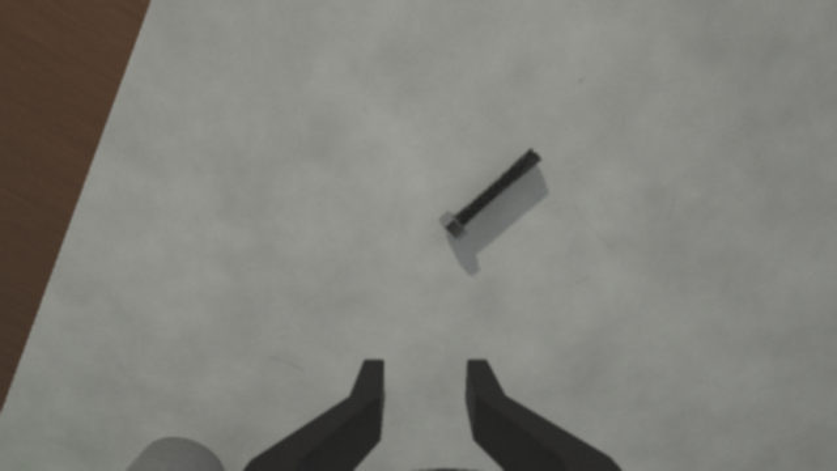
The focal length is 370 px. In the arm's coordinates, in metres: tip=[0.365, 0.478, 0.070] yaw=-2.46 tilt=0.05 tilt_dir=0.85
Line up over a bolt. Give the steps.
Bolt: pixel (498, 185)
Where the gripper would land: (428, 264)
Error right in the picture ≈ 0.038 m
Error up in the picture ≈ 0.052 m
Picture right, in the arm's axes = (cos(yaw), sin(yaw)) = (cos(-2.46), sin(-2.46)) = (-0.777, -0.630)
Picture up, in the arm's axes = (-sin(yaw), cos(yaw)) = (0.630, -0.777)
Move = error right * picture right + error up * picture up = 0.038 * (-0.777, -0.630) + 0.052 * (0.630, -0.777) = (0.003, -0.064) m
New position = tip + move = (0.365, 0.478) + (0.003, -0.064) = (0.368, 0.414) m
Distance to move = sqrt(0.003^2 + (-0.064)^2) = 0.064 m
Lined up already (within 0.02 m)? 0.064 >= 0.02, so no
